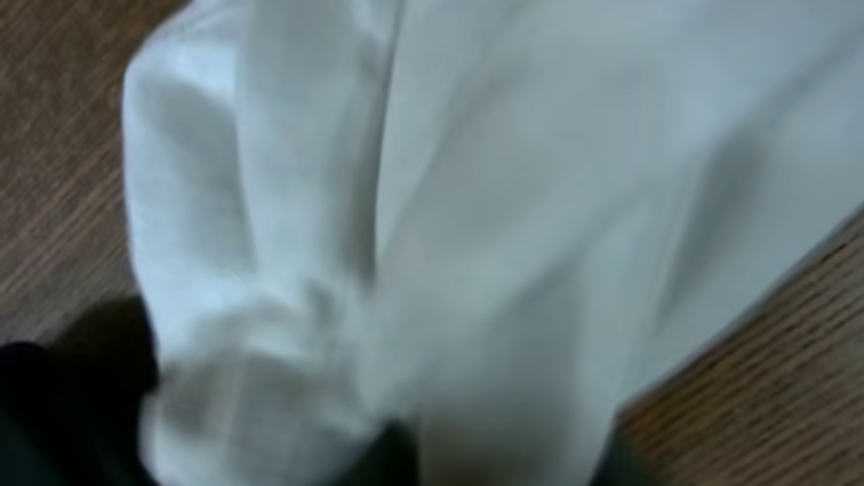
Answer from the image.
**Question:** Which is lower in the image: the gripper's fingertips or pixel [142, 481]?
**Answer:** pixel [142, 481]

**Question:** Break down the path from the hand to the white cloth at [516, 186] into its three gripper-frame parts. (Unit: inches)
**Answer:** 0.2 to the right, 1.6 up, 0.6 forward

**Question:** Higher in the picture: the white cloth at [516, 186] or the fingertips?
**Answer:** the white cloth at [516, 186]

